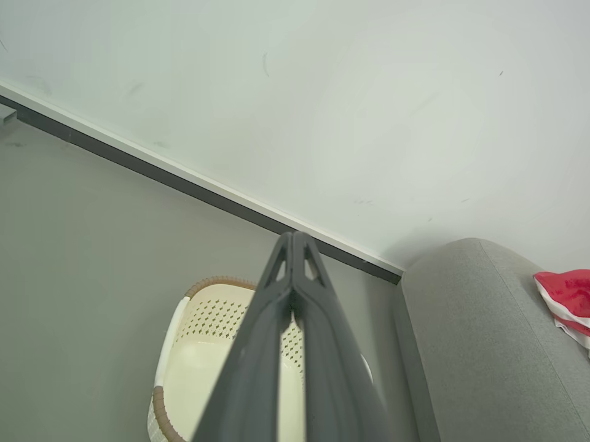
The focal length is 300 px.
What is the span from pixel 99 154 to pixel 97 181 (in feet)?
0.25

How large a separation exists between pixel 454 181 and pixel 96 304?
773mm

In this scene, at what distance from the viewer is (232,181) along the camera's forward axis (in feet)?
2.31

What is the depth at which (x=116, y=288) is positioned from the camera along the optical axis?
49.0 cm

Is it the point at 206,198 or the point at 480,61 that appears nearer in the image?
the point at 480,61

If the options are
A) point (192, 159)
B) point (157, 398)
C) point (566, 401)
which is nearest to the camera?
point (157, 398)

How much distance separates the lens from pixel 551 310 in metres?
0.52

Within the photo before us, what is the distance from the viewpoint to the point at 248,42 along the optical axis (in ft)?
1.74

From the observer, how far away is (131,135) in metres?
0.63

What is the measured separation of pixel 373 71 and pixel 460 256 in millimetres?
432

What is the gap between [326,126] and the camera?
0.63 m

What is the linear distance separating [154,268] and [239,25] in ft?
1.50

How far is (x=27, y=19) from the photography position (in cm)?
48.8

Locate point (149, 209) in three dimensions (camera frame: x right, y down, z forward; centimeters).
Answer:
(-31.1, -2.5, 63.2)

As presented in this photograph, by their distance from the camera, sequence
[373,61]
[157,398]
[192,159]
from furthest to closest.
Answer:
1. [192,159]
2. [373,61]
3. [157,398]

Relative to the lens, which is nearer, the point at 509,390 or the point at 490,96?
the point at 509,390

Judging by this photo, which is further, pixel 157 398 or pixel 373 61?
pixel 373 61

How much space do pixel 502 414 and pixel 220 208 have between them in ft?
2.23

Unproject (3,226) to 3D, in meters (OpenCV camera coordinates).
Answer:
(-0.467, 0.007, 0.452)

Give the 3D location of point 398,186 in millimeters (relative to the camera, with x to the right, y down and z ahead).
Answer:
(247, -80, 720)

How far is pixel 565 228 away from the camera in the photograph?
0.80m

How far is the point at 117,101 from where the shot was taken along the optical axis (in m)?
0.58

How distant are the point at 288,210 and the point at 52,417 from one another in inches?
22.67
